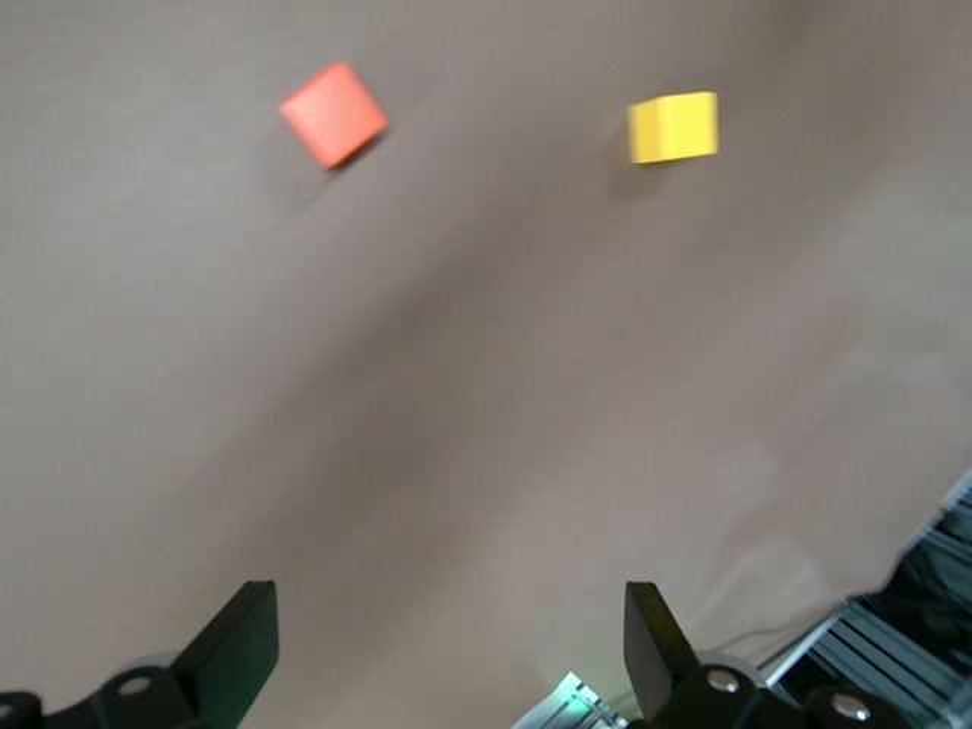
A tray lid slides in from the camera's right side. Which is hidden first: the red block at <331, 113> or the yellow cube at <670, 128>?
The yellow cube.

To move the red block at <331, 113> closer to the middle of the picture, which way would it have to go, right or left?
Right.

